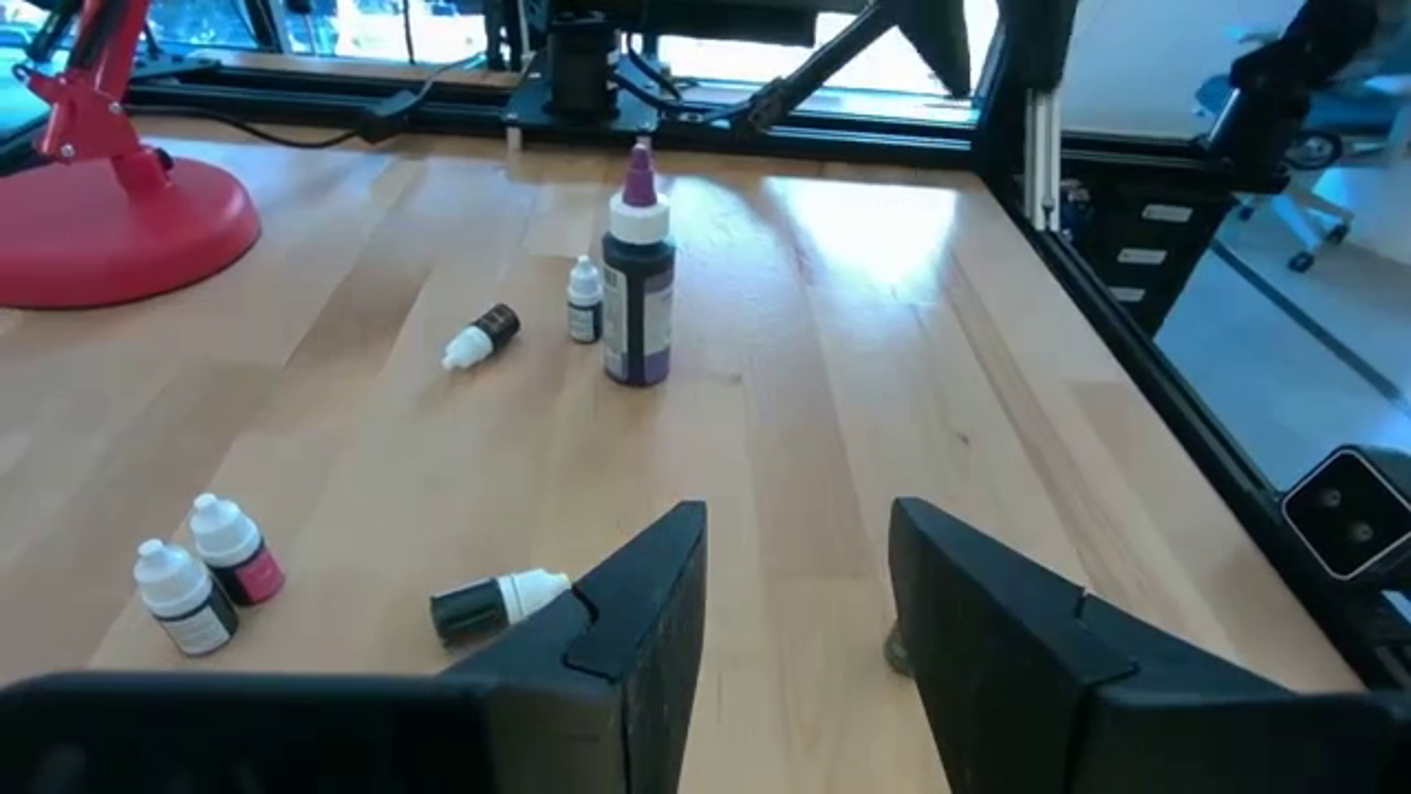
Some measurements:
Prompt: What's your best estimate of how long the tall purple bottle at (640, 252) is in centimeters? Return JSON.
Response: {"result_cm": 11.7}

Prompt: How wide do my fingers need to spread to hold the tall purple bottle at (640, 252) in centimeters? Return JSON.
Response: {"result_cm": 3.2}

Prompt: Report the depth value at the white-tipped bottle at (188, 605). Measure in centimeters. Return JSON.
Response: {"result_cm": 22.8}

